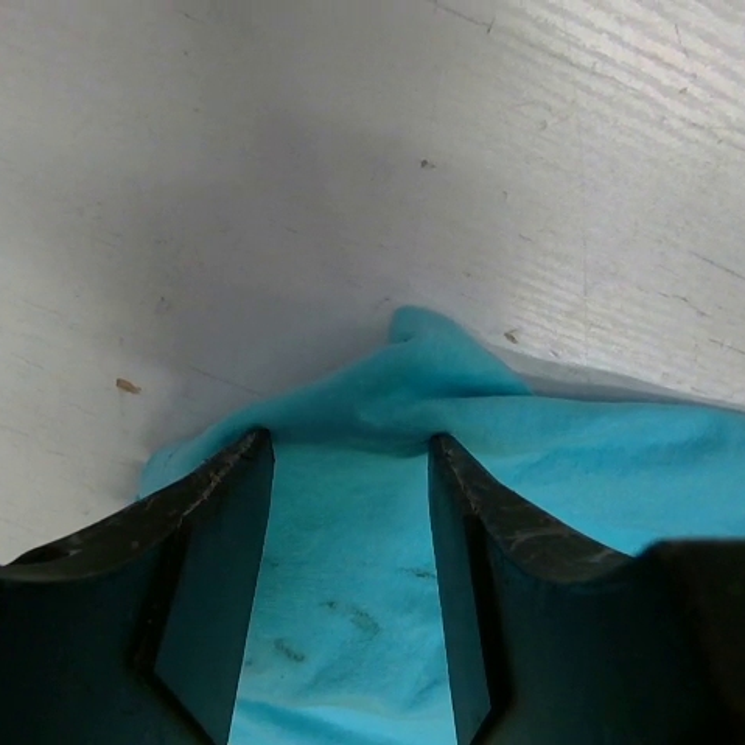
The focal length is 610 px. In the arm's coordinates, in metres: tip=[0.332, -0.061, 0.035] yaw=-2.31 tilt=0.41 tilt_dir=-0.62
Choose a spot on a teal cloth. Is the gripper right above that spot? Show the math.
Teal cloth: pixel (344, 668)
Spot straight below the gripper: (352, 416)
Gap right in the image ≈ -0.005 m
Gap up in the image ≈ -0.103 m
Image right, in the arm's axes = (cos(yaw), sin(yaw)) = (cos(-2.31), sin(-2.31)) = (-0.674, -0.739)
Image up, in the arm's axes = (-sin(yaw), cos(yaw)) = (0.739, -0.674)
Move = gap right · image right + gap up · image up = -0.005 · (-0.674, -0.739) + (-0.103) · (0.739, -0.674) = (-0.073, 0.073) m
New position = tip + move = (0.332, -0.061) + (-0.073, 0.073) = (0.259, 0.012) m
Length of the move = √((-0.073)² + 0.073²) = 0.103 m
Lined up (within 0.02 m)? 0.103 ≥ 0.02, so no
